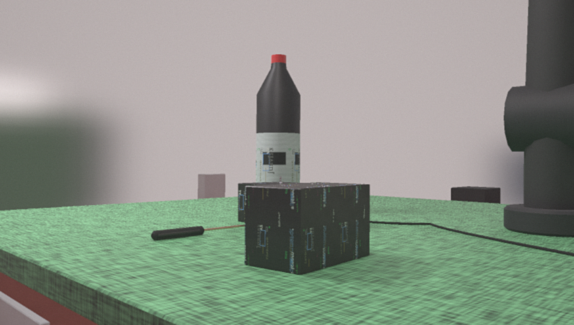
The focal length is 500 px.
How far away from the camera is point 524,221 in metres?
0.707

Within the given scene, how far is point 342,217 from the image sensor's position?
0.495m

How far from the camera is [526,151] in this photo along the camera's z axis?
2.427 ft

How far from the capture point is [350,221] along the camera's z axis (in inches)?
19.96

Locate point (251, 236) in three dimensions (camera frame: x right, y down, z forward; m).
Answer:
(-0.034, 0.071, 0.479)

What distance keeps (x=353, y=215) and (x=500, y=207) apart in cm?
73.4

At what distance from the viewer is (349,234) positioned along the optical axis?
19.92 inches

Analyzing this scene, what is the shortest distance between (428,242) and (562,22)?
377mm

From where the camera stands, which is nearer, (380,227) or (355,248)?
(355,248)

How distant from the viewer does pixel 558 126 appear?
693 millimetres

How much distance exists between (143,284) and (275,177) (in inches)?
22.13

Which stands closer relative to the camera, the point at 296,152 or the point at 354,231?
the point at 354,231

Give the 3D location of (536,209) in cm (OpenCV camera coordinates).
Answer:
(35.2, 6.6, 70.6)

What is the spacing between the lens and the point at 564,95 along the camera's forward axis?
69.3 cm

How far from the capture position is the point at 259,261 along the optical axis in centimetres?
47.3

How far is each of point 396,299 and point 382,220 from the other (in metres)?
0.500

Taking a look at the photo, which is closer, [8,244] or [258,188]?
[258,188]
